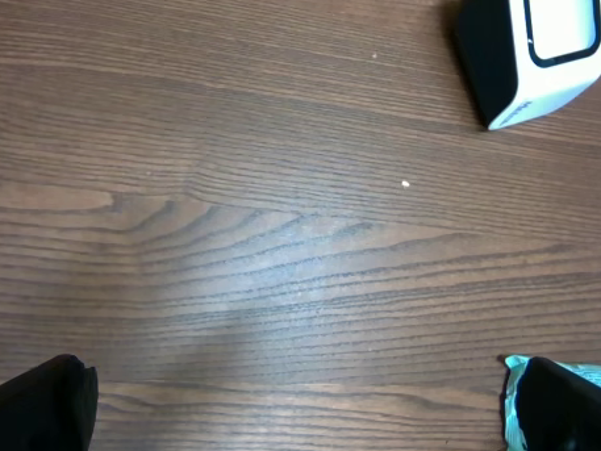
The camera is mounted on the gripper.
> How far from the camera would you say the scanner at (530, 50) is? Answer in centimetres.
~31.0 cm
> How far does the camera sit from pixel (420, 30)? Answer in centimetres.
~37.6 cm
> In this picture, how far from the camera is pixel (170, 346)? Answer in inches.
~11.0 in
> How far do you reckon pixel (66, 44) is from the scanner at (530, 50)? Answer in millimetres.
~333 mm
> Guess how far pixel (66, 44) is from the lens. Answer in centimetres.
~30.0 cm
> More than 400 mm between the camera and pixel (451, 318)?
no
